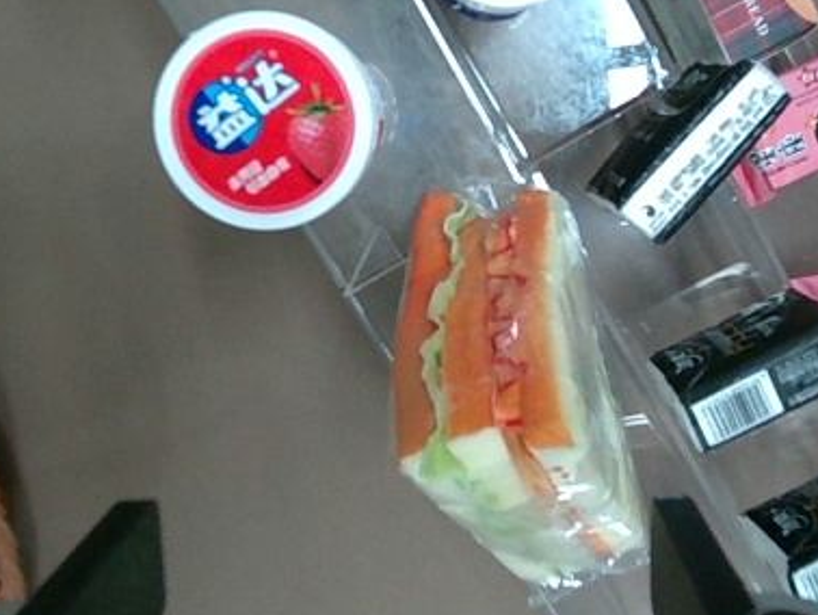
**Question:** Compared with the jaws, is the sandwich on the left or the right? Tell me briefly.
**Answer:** The sandwich? right.

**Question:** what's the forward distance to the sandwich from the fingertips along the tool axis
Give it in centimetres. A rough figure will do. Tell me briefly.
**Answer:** About 4 centimeters.

